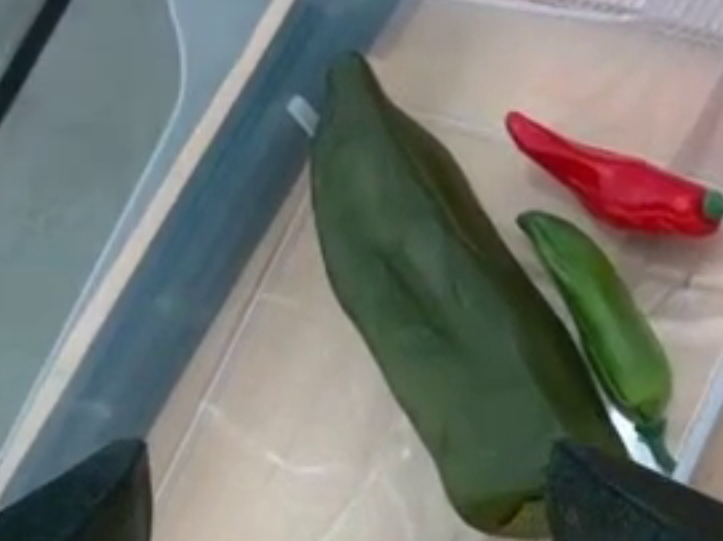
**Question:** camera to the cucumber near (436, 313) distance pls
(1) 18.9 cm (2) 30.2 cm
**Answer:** 1

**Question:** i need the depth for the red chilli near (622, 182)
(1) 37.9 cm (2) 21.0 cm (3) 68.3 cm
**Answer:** 2

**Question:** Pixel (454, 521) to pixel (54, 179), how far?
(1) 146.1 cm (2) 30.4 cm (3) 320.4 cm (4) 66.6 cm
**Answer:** 1

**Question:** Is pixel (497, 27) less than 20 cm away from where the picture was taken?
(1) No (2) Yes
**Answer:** 1

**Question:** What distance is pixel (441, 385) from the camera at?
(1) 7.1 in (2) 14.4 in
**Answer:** 1

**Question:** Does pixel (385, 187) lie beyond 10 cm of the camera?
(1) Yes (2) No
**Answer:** 1

